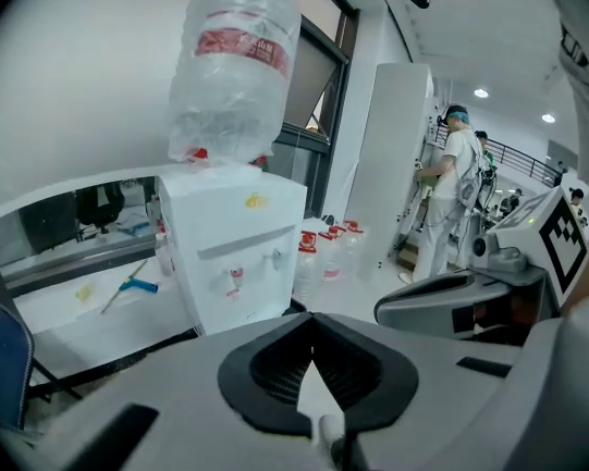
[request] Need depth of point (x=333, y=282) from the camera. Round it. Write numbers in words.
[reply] One hundred twenty centimetres.
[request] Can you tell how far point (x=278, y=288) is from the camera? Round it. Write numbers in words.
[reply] Fifty-three centimetres.
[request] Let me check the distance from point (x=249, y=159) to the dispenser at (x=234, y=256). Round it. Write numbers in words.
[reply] Twenty-two centimetres.
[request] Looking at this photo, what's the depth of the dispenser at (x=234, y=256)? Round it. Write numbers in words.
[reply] Thirty-six centimetres.
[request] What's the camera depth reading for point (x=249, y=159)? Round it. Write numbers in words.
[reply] Thirty-five centimetres.
